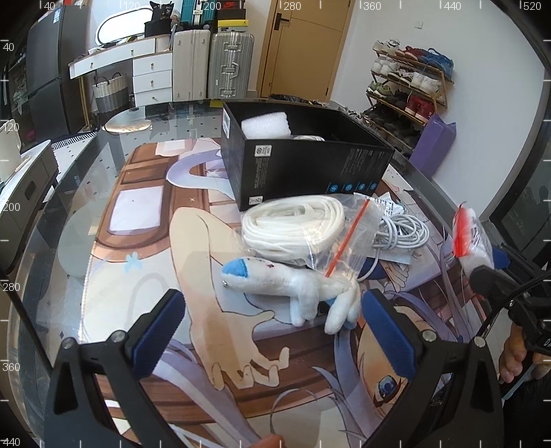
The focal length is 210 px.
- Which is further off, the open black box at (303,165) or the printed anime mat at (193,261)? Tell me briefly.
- The more distant is the open black box.
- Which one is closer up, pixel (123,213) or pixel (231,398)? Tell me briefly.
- Pixel (231,398), I think.
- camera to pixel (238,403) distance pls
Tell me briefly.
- The camera is 94 mm from pixel (238,403).
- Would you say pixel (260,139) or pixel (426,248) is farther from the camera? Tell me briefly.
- Pixel (426,248) is farther.
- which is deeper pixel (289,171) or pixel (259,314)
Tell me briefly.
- Farther: pixel (289,171)
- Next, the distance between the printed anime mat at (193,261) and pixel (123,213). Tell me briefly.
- I get 98 mm.
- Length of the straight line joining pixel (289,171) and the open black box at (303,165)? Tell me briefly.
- I'd say 14 mm.
